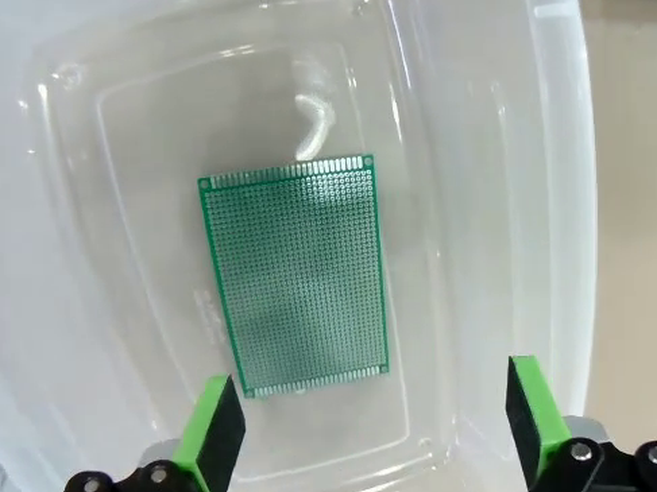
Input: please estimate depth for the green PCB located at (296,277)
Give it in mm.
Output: 234 millimetres
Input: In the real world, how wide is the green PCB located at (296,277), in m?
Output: 0.08 metres
